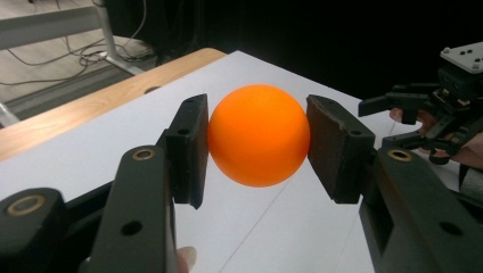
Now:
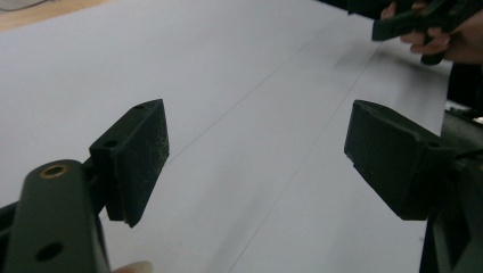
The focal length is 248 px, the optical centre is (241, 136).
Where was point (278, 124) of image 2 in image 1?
[297, 249]
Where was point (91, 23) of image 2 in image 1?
[119, 128]
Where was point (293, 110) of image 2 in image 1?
[310, 230]
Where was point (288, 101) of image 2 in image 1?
[305, 218]
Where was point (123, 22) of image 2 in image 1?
[148, 124]
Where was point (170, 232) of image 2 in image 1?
out of view
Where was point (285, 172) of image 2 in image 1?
out of view
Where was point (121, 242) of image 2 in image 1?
out of view
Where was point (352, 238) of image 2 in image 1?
out of view
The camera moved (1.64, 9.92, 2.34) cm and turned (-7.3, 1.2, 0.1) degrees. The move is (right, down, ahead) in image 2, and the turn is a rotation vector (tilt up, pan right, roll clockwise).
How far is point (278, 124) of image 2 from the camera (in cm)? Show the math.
Same point in image 1: (297, 249)
Lens distortion: small
Corrected for the turn = (297, 249) rotated by (7.3, -1.2, -0.1) degrees = (289, 212)
Parallax in y = 212 − 124 = 88 px
Pixels from centre = 212 − 136 = 76 px
Depth = (focal length × move down − pixels from centre × move ahead) / parallax = (248 × 9.92 − 76 × 2.34) / 88 = (2460.16 − 177.84) / 88 = 2282.32 / 88 = 25.9 cm
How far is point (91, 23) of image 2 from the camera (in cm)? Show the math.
Same point in image 1: (119, 128)
Lens distortion: small
Corrected for the turn = (119, 128) rotated by (7.3, -1.2, -0.1) degrees = (111, 96)
Parallax in y = 96 − 23 = 73 px
Pixels from centre = 96 − 136 = -40 px
Depth = (focal length × move down − pixels from centre × move ahead) / parallax = (248 × 9.92 − (-40) × 2.34) / 73 = (2460.16 − (-93.6)) / 73 = 2553.76 / 73 = 35.0 cm
